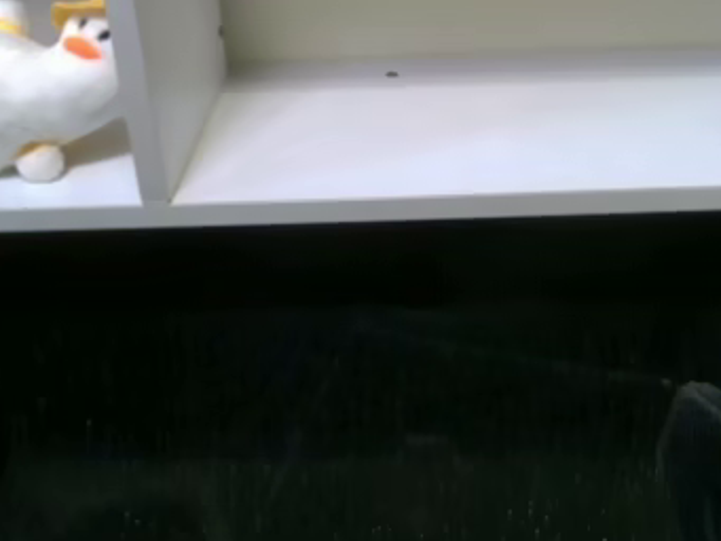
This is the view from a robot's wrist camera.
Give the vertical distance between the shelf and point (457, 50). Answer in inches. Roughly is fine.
0
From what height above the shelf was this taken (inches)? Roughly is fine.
6
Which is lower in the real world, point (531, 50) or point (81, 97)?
point (531, 50)
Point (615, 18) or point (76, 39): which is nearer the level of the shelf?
point (615, 18)
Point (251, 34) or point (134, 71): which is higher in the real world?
point (134, 71)
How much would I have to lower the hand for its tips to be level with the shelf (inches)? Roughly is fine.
3
